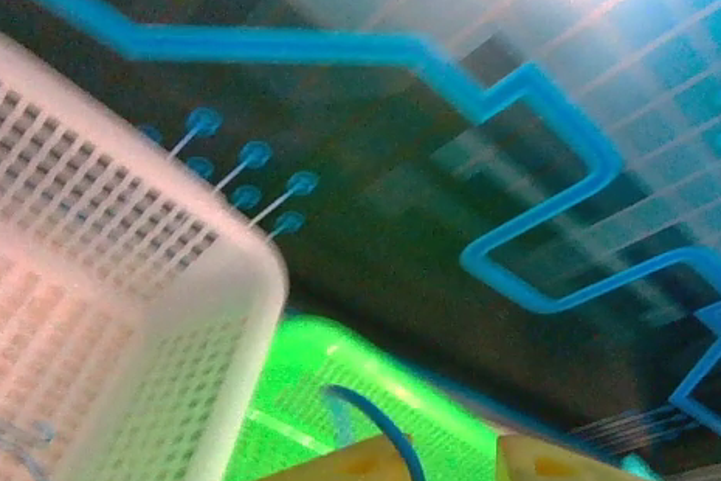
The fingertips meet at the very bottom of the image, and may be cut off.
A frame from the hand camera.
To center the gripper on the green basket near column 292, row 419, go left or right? Left.
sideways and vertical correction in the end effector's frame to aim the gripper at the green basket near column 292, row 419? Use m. 0.121 metres left and 0.248 metres down.
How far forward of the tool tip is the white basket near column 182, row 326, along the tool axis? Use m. 0.252 metres.
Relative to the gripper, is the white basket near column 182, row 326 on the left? Yes.
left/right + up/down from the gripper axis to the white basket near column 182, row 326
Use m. 0.176 metres left and 0.150 metres down.
